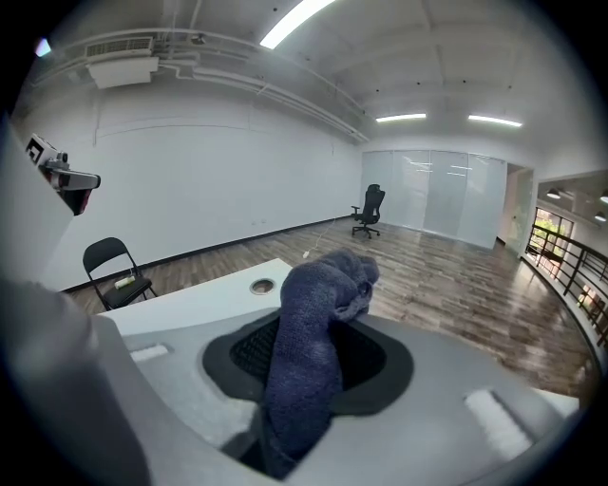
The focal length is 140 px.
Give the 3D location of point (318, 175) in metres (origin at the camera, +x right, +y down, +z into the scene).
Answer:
(0.269, -1.607, 3.381)

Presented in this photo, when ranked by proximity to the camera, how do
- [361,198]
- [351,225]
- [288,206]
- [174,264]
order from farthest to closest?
[361,198] > [351,225] > [288,206] > [174,264]

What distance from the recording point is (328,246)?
97.20 inches

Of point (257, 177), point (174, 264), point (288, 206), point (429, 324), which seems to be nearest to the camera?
point (429, 324)

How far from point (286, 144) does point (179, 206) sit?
7.364ft

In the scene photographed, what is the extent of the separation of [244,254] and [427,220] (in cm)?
442.5

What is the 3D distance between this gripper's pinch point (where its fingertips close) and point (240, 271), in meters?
0.345

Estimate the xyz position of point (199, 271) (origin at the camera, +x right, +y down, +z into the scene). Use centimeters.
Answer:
(-141.9, 42.4, 161.1)

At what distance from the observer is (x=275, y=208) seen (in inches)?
112.77

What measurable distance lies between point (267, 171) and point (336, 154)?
2.179m

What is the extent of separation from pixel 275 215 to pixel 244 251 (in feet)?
3.340

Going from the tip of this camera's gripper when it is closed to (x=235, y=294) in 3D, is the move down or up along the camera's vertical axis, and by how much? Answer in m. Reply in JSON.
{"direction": "down", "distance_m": 0.075}

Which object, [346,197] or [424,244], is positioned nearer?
[424,244]

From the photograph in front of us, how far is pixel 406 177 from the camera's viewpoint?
3.373 metres

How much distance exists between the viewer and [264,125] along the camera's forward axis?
85.65 inches

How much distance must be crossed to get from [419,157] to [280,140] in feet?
11.662

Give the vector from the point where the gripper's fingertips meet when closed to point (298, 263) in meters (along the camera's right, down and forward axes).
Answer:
(-0.115, 0.265, 1.807)

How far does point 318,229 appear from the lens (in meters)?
3.424

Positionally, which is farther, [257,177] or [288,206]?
[288,206]

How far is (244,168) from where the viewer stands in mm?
2226

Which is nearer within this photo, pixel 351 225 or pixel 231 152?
pixel 231 152

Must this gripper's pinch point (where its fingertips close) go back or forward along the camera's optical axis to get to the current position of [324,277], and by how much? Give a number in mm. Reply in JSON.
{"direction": "back", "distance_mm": 20}

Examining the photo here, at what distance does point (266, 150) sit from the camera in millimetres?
2366

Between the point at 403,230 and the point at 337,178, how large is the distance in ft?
7.473

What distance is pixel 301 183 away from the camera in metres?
3.126

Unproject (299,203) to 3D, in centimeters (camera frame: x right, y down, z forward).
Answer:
(-18.7, -83.7, 325.3)

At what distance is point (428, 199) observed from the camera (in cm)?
308.0
